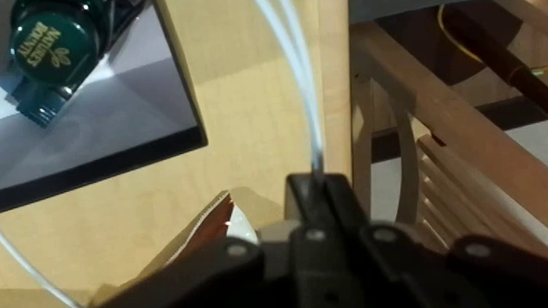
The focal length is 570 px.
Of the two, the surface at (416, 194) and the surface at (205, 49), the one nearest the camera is the surface at (205, 49).
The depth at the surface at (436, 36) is 1357mm.
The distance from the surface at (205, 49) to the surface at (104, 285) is 257mm.
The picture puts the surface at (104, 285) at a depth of 520mm.
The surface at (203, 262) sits 115mm from the camera.
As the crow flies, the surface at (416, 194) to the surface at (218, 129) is 501mm.
